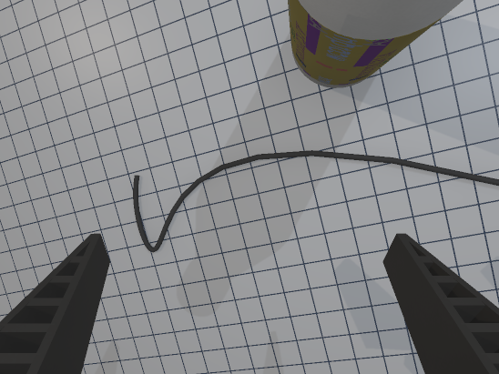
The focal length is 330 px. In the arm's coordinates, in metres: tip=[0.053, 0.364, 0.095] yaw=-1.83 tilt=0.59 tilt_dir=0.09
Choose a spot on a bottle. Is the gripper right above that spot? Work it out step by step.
Bottle: pixel (369, 12)
Going straight down, the gripper lands at: (272, 191)
Error right in the picture ≈ 0.036 m
Error up in the picture ≈ 0.077 m
Picture right, in the arm's axes = (cos(yaw), sin(yaw)) = (cos(-1.83), sin(-1.83)) = (-0.256, -0.967)
Picture up, in the arm's axes = (-sin(yaw), cos(yaw)) = (0.967, -0.256)
Move = error right * picture right + error up * picture up = 0.036 * (-0.256, -0.967) + 0.077 * (0.967, -0.256) = (0.065, -0.055) m
Goal = tip + move = (0.053, 0.364) + (0.065, -0.055) = (0.118, 0.309) m
Distance to move = sqrt(0.065^2 + (-0.055)^2) = 0.085 m
Lined up (within 0.02 m)? 0.085 >= 0.02, so no
